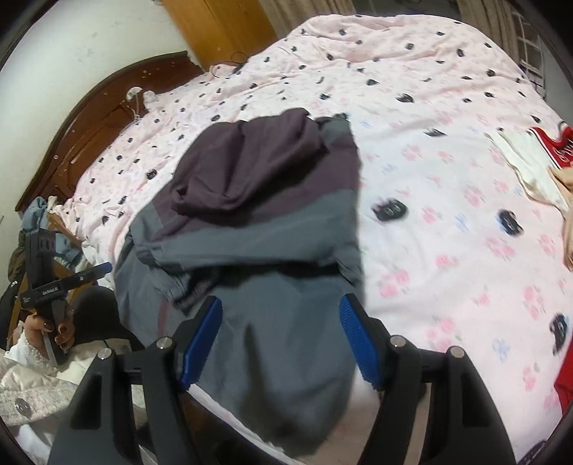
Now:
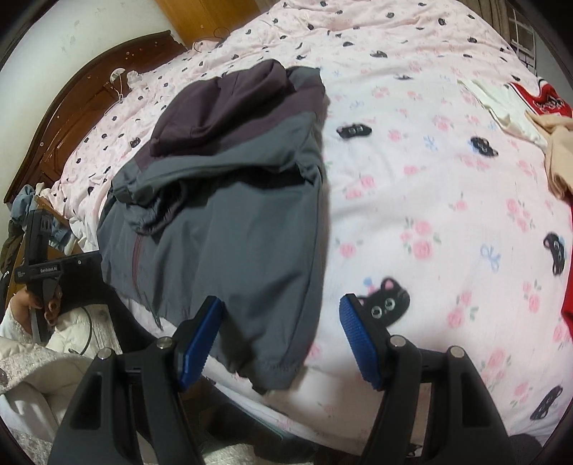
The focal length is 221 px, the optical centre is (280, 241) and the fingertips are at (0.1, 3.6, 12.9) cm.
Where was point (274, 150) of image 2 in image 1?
[314, 242]
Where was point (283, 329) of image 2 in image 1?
[317, 415]
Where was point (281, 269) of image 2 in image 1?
[321, 376]
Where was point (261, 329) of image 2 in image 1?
[297, 414]
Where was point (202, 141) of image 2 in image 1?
[231, 211]
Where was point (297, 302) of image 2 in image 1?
[332, 396]
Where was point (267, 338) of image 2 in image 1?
[302, 421]
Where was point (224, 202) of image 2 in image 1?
[260, 293]
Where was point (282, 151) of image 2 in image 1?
[322, 245]
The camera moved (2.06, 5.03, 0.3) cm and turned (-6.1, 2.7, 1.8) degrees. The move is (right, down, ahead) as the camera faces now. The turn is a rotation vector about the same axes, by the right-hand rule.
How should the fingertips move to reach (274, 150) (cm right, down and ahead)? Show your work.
Match in image 1: (314, 242)
Lens distortion: too large to triangulate
Estimated depth ~ 15.1 cm
Right of the camera ~ -0.4 cm
Down from the camera ~ -6.6 cm
From the fingertips = (right, down, depth) - fingertips = (-0.4, -6.6, 15.1) - (0.1, 3.6, 12.9) = (-0.5, -10.2, 2.2) cm
Between the fingers? no
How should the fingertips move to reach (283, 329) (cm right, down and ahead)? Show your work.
Match in image 1: (317, 415)
Lens distortion: too large to triangulate
Estimated depth ~ 12.1 cm
Right of the camera ~ 0.2 cm
Down from the camera ~ 5.1 cm
From the fingertips = (right, down, depth) - fingertips = (0.2, 5.1, 12.1) - (0.1, 3.6, 12.9) = (0.1, 1.5, -0.8) cm
Between the fingers? maybe
